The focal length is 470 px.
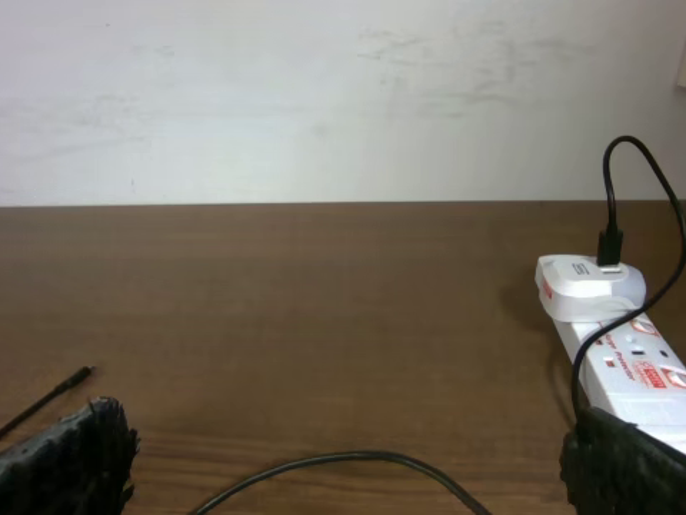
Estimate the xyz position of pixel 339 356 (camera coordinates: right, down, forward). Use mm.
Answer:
(-2, 78, 366)

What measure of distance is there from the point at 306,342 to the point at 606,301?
230 millimetres

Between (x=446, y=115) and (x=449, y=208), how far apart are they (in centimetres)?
11.6

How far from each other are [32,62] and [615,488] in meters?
0.716

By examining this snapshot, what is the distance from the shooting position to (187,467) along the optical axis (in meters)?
0.287

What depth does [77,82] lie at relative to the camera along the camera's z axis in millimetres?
583

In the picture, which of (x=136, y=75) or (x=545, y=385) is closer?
(x=545, y=385)

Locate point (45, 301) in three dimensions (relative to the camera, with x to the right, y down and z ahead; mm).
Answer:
(-292, 43, 458)

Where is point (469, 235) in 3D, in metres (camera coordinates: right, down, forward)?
(0.147, -0.026, 0.533)

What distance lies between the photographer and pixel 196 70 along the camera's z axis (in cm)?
56.3

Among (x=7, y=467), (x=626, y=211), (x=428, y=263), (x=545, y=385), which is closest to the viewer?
(x=7, y=467)

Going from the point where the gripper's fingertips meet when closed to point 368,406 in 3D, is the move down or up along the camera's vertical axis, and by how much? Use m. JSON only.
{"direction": "down", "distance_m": 0.069}

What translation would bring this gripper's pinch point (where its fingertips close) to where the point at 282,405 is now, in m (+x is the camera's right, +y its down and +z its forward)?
(-0.044, 0.069, 0.230)

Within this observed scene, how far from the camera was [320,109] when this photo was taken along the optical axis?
1.881ft

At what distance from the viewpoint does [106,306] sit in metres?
0.445

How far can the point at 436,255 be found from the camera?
1.630ft

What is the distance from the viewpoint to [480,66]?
21.00 inches

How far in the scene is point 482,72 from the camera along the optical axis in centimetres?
53.6

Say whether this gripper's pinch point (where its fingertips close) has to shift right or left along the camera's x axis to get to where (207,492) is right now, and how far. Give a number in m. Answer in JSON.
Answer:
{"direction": "left", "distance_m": 0.080}

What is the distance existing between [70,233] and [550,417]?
1.898 ft

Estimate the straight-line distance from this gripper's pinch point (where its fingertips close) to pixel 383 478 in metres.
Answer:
0.202

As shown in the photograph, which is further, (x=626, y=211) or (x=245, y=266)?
(x=626, y=211)

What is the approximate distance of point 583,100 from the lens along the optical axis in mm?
541

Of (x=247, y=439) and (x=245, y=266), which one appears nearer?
(x=247, y=439)

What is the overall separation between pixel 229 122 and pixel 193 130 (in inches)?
1.96

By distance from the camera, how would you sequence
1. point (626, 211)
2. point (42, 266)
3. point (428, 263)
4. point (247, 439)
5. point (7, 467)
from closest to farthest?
point (7, 467)
point (247, 439)
point (428, 263)
point (42, 266)
point (626, 211)

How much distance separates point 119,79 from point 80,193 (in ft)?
0.593
